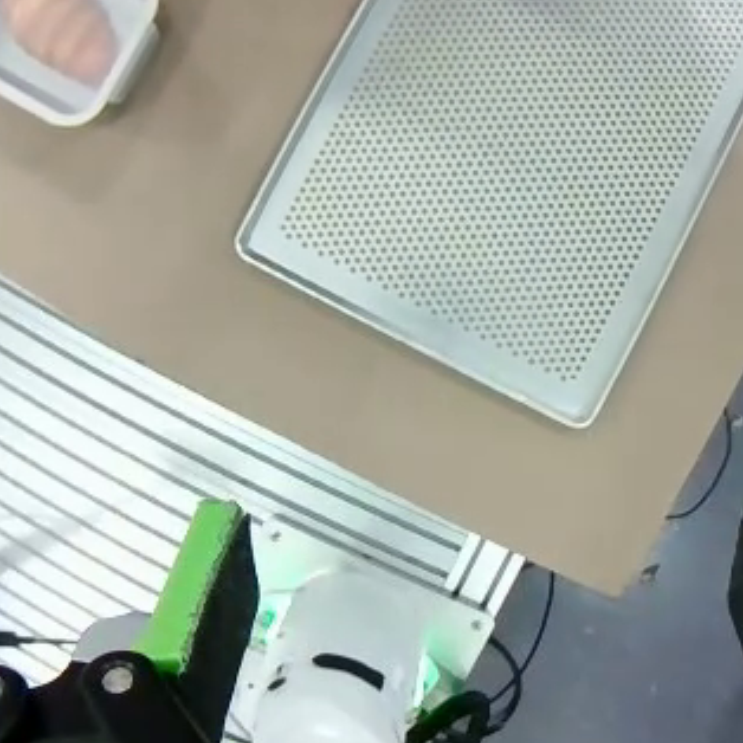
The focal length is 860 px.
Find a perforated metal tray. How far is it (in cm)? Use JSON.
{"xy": [526, 112], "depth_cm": 65.0}
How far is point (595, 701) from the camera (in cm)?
160.1
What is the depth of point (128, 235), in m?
0.63
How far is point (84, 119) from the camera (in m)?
0.57
